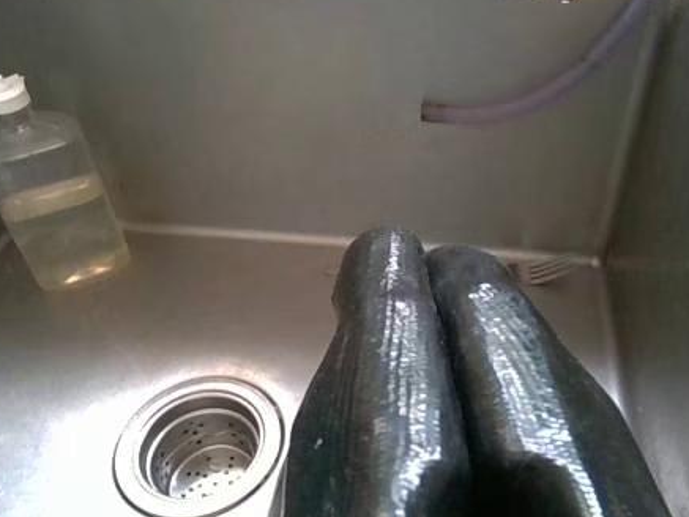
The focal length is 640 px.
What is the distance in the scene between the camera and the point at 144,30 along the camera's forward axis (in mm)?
460

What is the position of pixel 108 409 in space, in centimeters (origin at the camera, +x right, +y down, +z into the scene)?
(-16.2, 10.4, 43.2)

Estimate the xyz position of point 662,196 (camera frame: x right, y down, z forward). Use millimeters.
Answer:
(170, -33, 333)

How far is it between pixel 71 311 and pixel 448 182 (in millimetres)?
317

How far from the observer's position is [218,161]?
1.704ft

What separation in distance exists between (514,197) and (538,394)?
43.4cm

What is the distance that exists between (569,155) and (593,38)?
8.3cm

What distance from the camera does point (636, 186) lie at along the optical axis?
0.397m

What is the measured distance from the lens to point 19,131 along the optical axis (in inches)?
17.77

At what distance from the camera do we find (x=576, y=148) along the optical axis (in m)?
0.439

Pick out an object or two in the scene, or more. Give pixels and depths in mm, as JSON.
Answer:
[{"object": "bottle", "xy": [43, 189], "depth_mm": 473}]

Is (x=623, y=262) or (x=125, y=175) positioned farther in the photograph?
(x=125, y=175)

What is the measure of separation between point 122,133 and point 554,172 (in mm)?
343

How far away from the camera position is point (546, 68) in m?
0.411

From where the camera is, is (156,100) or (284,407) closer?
(284,407)

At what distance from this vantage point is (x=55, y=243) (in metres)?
0.500

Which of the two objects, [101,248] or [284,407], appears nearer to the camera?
[284,407]

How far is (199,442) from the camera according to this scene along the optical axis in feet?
1.379
